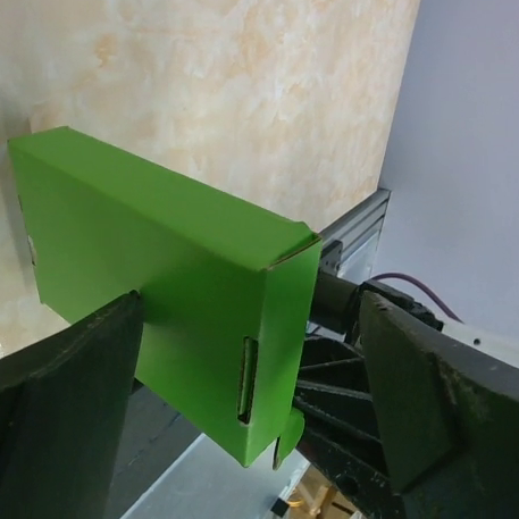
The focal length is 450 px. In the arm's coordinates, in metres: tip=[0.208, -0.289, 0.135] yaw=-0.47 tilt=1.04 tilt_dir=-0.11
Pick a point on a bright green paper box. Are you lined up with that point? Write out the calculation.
Bright green paper box: pixel (222, 269)
Where the gripper would land if lowered vertically: (29, 215)
Error right in the picture ≈ -0.020 m (measured in the arm's xy plane; from this camera angle, the point appears right of the landing spot)
Error up in the picture ≈ 0.028 m (measured in the arm's xy plane; from this camera angle, the point appears below the landing spot)
Picture right, in the arm's axes = (cos(yaw), sin(yaw)) = (cos(-0.47), sin(-0.47)) = (0.892, -0.453)
Picture up, in the arm's axes = (-sin(yaw), cos(yaw)) = (0.453, 0.892)
Move = error right × picture right + error up × picture up = -0.020 × (0.892, -0.453) + 0.028 × (0.453, 0.892) = (-0.005, 0.034) m
Target = tip + move = (0.208, -0.289) + (-0.005, 0.034) = (0.203, -0.255) m
Distance to move = √((-0.005)² + 0.034²) = 0.034 m
Lined up (within 0.02 m)? 0.034 ≥ 0.02, so no
